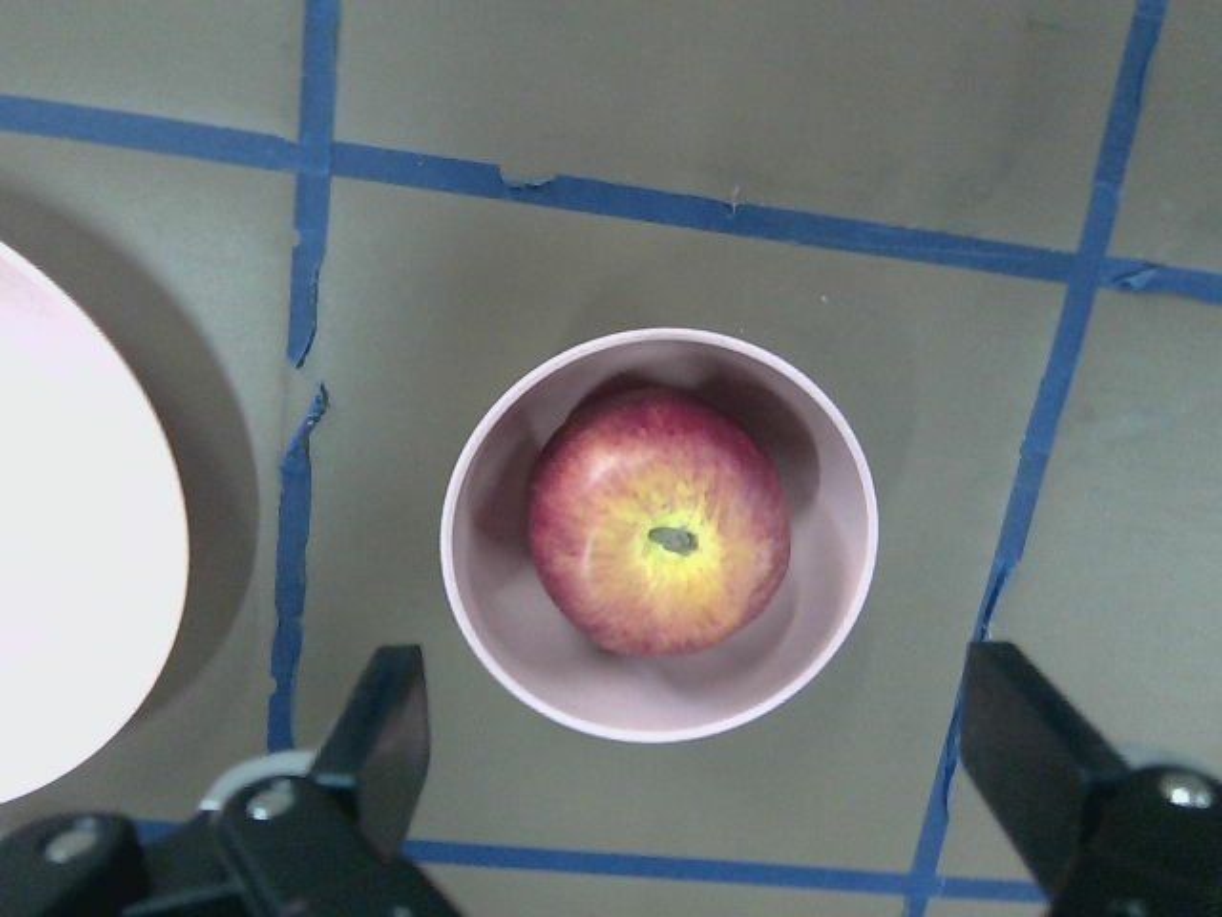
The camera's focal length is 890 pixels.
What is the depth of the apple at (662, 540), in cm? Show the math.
True size ≈ 7.1 cm
Edge pixels: (621, 395), (694, 650)
Size in the image = √((694 - 621)² + (650 - 395)²) = 265 px
Distance from the camera = focal length · true size / size in the image = 890 · 7.1 / 265 = 23.8 cm
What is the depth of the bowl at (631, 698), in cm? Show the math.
True size ≈ 11.9 cm
Edge pixels: (440, 535), (877, 535)
Size in the image = 877 - 440 = 437 px
Distance from the camera = focal length · true size / size in the image = 890 · 11.9 / 437 = 24.2 cm
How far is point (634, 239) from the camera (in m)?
0.277
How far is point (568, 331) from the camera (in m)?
0.282
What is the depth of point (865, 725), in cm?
32.5
